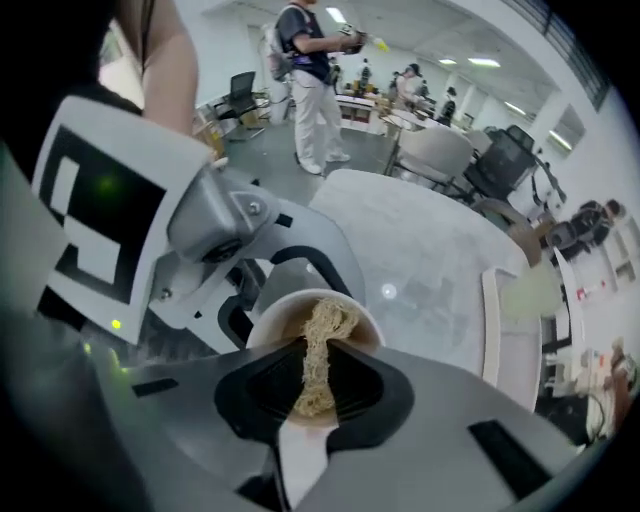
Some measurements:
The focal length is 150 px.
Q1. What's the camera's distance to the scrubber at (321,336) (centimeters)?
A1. 10.3 centimeters

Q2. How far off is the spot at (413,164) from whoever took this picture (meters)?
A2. 0.833 meters

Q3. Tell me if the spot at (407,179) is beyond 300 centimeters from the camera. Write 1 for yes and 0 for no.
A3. 0

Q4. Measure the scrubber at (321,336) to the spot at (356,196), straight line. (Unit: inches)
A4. 9.3 inches

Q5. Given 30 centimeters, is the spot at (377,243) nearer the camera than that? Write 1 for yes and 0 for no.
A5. 1

